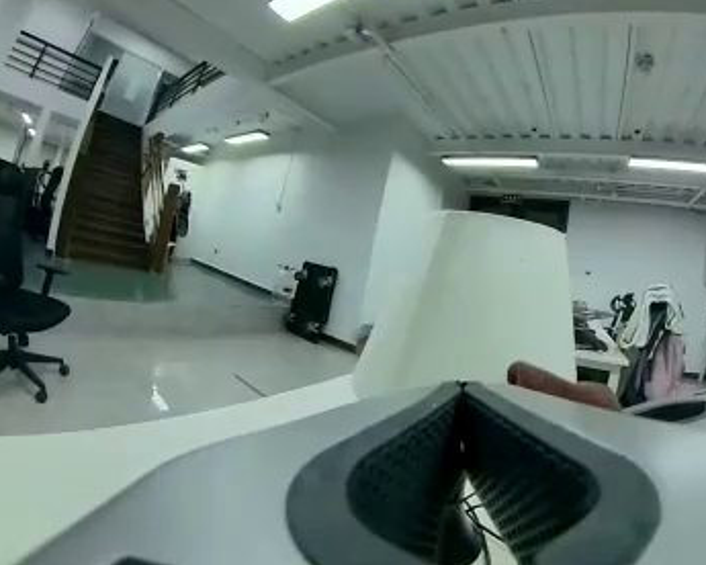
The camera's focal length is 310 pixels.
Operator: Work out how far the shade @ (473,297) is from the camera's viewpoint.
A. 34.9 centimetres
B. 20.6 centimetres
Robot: B
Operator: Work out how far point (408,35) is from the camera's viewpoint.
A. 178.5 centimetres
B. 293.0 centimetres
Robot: A
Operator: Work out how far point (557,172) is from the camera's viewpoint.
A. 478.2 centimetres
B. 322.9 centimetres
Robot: B
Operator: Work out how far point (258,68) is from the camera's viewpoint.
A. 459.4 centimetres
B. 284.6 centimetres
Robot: B
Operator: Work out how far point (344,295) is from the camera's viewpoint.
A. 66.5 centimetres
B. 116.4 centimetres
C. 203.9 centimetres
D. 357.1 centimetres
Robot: D
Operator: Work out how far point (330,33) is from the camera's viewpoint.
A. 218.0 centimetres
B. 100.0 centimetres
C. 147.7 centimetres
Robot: A
